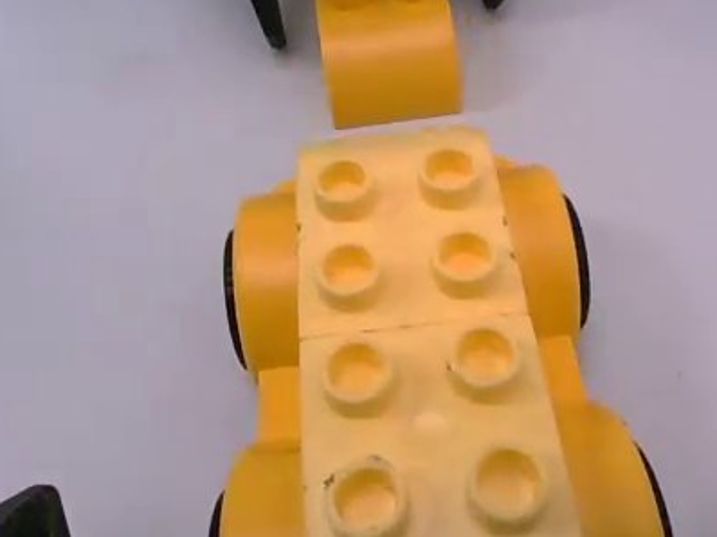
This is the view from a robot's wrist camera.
Query: What distance separates the spot at pixel (355,235) from the camera?
Result: That's 104 mm.
Query: Let me know the depth of the spot at pixel (47,328).
Result: That's 150 mm.
Query: I'm checking: the spot at pixel (465,155) further than 200 mm from the camera? Return a boolean.
Result: False
Query: the camera and the spot at pixel (9,116) more than 100 mm apart? Return a boolean.
Result: True
Query: quick q: the spot at pixel (606,528) under 200 mm from the cam? Return a boolean.
Result: True
